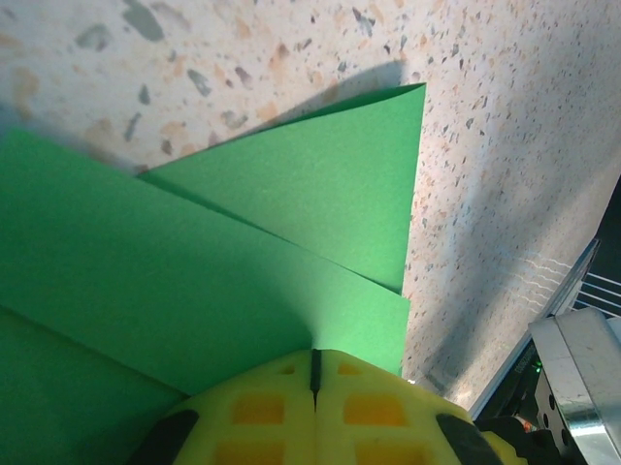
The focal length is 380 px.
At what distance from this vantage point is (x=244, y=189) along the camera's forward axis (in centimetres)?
6.0

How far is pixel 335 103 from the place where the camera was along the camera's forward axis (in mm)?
70

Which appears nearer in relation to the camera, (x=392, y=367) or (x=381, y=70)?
(x=381, y=70)

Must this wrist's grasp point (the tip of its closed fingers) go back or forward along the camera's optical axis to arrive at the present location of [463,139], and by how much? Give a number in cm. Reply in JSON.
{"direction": "forward", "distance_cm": 2.1}

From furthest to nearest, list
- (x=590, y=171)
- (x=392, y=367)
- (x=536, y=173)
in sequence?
1. (x=590, y=171)
2. (x=536, y=173)
3. (x=392, y=367)

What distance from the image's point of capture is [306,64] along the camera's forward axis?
62mm

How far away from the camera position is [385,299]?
10.7 centimetres

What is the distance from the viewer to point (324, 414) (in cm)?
6.2

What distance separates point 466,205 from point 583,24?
10.2 centimetres

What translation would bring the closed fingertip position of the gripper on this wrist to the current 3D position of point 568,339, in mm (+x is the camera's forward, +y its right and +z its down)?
(33, 86, 2)

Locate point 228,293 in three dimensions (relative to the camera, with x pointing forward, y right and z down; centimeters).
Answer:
(6.5, -1.4, 1.1)

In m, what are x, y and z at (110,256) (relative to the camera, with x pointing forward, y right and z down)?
(0.049, -0.026, 0.003)

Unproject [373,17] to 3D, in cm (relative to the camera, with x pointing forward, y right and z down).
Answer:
(6.9, 1.2, -4.0)

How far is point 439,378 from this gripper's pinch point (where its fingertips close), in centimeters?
12.3

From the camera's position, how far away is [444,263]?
13.9 centimetres

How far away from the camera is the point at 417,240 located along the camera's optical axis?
11.6cm

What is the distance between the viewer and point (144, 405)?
0.207 feet

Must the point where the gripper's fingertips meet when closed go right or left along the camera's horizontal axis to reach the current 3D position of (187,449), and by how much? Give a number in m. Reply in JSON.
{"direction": "left", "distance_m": 0.019}

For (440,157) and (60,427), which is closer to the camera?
(60,427)

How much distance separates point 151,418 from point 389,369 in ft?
0.271

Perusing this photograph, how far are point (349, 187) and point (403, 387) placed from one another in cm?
4.0

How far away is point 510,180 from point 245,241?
14.0cm

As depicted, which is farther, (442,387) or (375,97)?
(442,387)

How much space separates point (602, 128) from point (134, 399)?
1.113 feet

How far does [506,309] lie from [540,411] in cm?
7.6

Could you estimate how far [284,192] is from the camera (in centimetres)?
6.6

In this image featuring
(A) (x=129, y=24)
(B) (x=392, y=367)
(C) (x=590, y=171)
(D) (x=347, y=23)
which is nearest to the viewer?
(A) (x=129, y=24)
